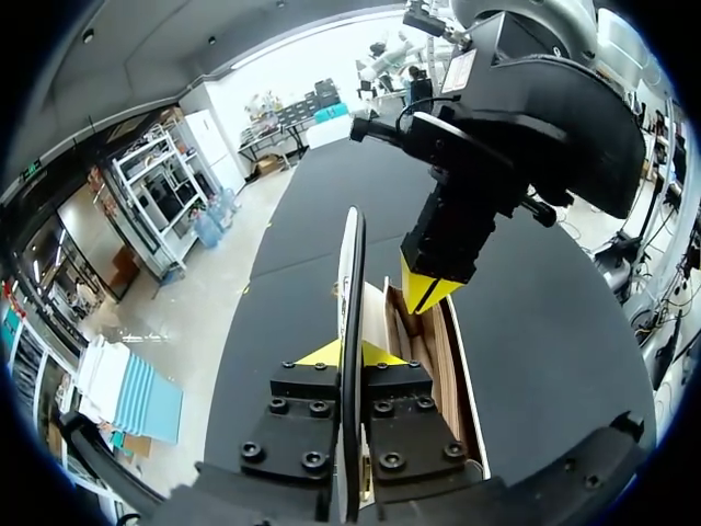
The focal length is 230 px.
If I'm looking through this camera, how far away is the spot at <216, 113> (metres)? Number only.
3.692
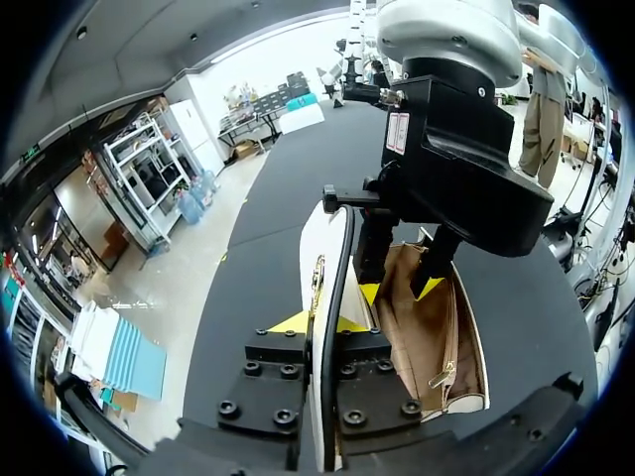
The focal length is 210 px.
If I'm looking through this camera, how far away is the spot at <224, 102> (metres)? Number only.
4.243
